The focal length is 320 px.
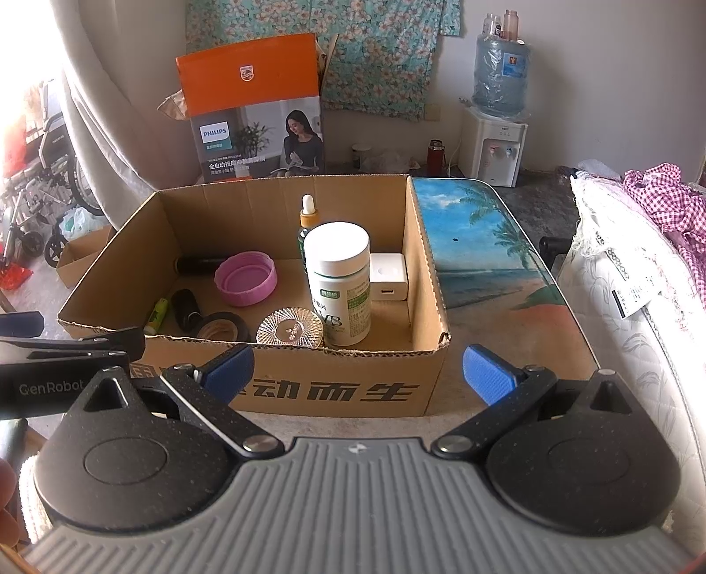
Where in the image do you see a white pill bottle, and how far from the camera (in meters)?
(339, 282), 0.261 meters

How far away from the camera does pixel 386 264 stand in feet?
1.214

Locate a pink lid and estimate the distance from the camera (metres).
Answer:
(246, 277), 0.390 metres

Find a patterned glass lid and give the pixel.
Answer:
(289, 331)

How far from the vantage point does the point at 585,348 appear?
0.985 ft

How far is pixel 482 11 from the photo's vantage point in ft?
3.912

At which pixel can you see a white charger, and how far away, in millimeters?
[388,277], 353 millimeters

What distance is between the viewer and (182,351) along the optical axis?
196mm

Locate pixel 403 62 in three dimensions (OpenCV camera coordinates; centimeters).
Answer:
(23.3, -104.5, 142.4)

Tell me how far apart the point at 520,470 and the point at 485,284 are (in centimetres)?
36.4

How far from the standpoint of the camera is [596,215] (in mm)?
458

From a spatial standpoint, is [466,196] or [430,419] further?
[466,196]

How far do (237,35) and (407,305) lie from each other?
169.8 cm

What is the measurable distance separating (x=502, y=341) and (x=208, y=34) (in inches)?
74.28

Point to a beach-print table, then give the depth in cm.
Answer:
(493, 265), 41.0 cm

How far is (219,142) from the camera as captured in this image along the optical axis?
1.010m

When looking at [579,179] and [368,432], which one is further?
[579,179]

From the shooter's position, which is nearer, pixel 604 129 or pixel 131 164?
pixel 131 164

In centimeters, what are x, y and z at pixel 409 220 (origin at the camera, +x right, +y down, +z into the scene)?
(5.6, -5.3, 34.6)

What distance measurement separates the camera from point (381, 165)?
5.557ft

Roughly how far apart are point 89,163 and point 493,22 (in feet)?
6.308

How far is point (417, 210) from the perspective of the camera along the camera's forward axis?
294mm

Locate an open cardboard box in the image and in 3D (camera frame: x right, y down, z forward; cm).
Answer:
(388, 389), at (2.2, 8.3, 22.0)
